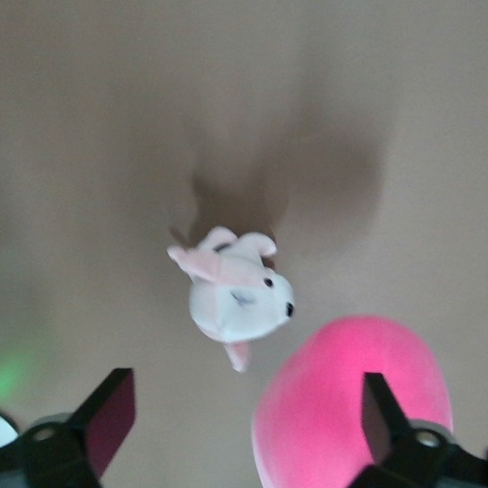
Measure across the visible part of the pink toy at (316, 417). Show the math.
Actual size: about 10.7 cm
Edges: (254, 452), (431, 353)
Apparent size = sqrt((431 - 254)^2 + (452 - 353)^2) = 203 px
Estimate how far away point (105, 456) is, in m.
0.13
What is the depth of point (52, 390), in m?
0.71
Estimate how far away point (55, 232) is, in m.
0.56
